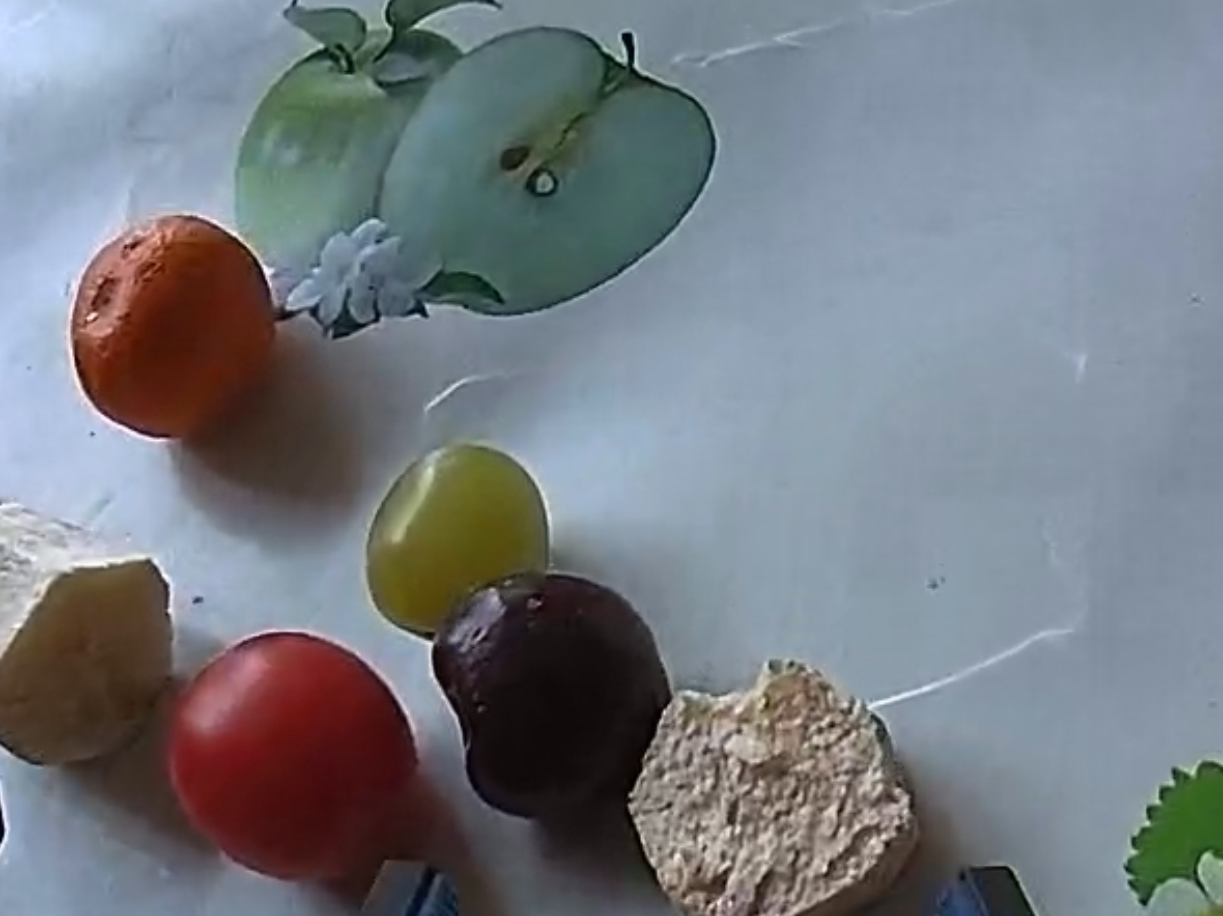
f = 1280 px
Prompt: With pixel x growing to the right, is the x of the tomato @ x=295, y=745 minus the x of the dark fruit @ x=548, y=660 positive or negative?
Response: Negative

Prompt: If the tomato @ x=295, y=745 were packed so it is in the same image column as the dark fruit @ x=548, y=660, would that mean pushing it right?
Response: Yes

